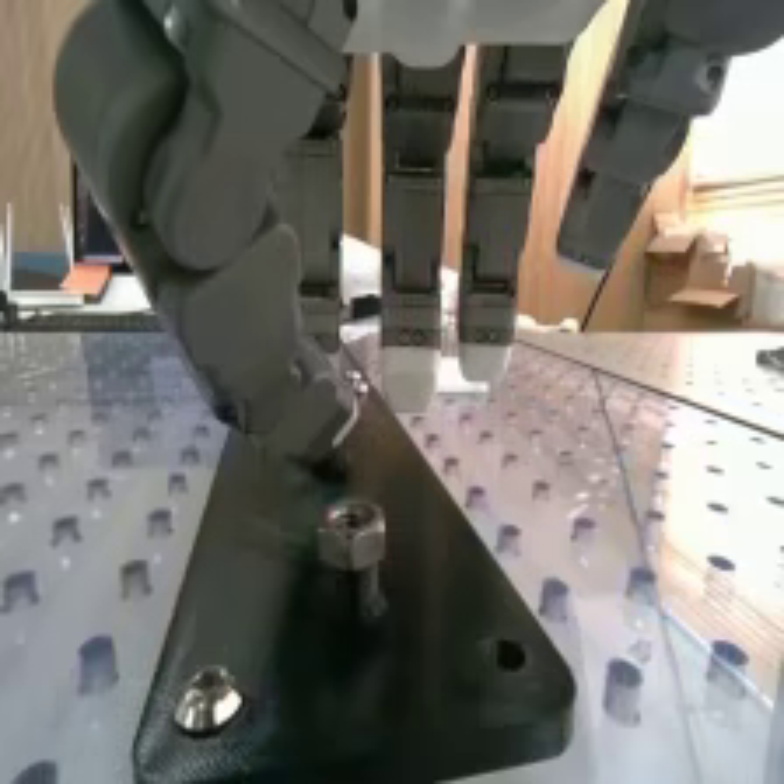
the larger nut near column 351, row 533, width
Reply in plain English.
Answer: About 12 mm.
